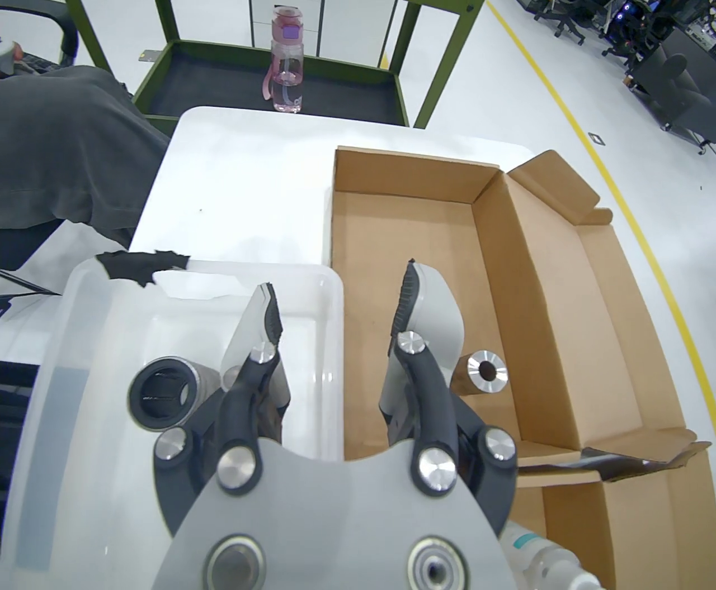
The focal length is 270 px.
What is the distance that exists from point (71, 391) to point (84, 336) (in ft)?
0.132

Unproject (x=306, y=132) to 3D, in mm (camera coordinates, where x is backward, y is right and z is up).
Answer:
(-410, -71, 237)

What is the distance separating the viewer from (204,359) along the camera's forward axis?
0.866 feet

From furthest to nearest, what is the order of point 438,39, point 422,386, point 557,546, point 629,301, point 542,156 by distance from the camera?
point 438,39 > point 629,301 > point 542,156 > point 557,546 > point 422,386

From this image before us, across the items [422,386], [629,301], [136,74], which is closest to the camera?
[422,386]

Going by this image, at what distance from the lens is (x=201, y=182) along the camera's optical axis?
1.146 feet

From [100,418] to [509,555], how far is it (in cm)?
35.3

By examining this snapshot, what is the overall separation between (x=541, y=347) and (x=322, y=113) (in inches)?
29.44

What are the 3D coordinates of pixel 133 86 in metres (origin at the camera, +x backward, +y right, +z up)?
(-1.274, -1.120, 1.022)

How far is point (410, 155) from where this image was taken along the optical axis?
12.54 inches

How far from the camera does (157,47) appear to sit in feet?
4.715

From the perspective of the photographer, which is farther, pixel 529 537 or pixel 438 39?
pixel 438 39

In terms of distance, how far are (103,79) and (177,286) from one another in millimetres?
376

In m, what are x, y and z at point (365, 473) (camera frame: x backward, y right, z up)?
(-0.057, 0.003, -0.041)

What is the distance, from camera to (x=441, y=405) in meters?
0.071

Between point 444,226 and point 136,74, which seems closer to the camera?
point 444,226

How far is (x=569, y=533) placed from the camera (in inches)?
8.50

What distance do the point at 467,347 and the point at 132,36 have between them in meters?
2.460

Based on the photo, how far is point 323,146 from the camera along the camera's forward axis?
0.403m

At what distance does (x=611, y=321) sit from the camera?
0.359 m

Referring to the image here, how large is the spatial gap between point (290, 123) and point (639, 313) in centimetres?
59.7

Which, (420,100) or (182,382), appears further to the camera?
(420,100)

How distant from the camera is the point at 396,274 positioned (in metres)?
0.328
